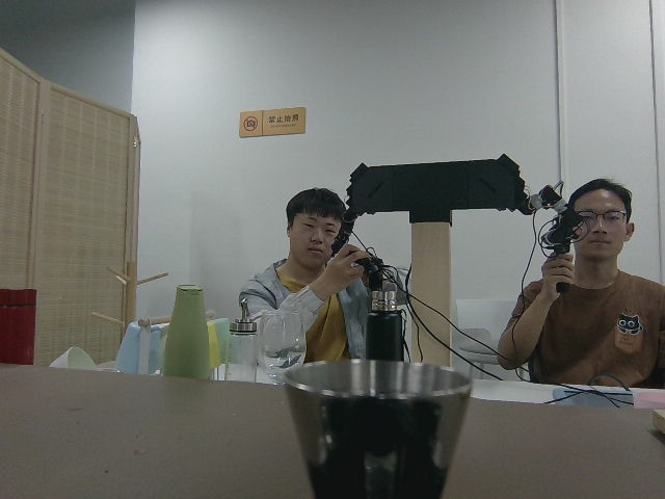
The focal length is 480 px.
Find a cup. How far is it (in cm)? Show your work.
Location: (377, 421)
Edge pixels: (296, 429), (459, 429)
Span in the image = 459 - 296 = 163 px
Actual span ≈ 3.8 cm
Depth = focal length × actual span / span in the image = 480 × 3.8 / 163 = 11.2 cm
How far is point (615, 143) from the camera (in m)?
2.328
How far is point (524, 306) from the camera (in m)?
1.587
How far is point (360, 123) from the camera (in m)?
2.652
